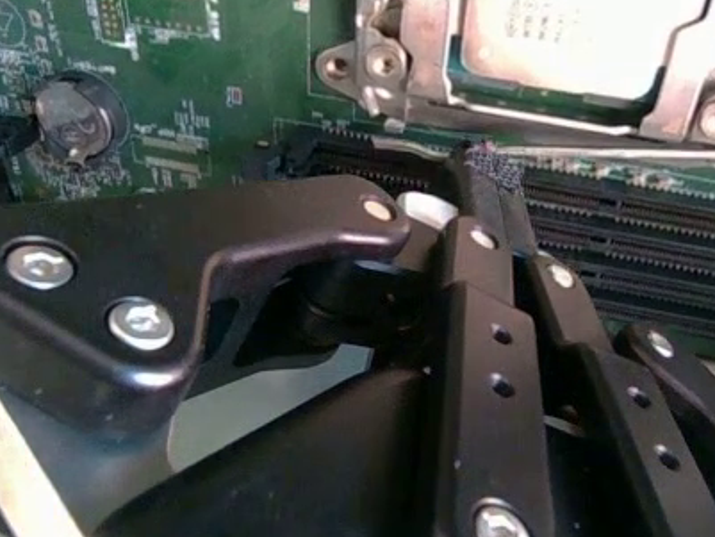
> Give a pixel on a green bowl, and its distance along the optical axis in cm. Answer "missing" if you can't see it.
missing
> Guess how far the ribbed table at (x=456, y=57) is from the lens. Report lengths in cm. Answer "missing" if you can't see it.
missing
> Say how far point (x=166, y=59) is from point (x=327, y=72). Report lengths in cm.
4.0
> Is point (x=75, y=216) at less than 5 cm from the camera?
No.
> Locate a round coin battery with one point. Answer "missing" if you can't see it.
(x=75, y=118)
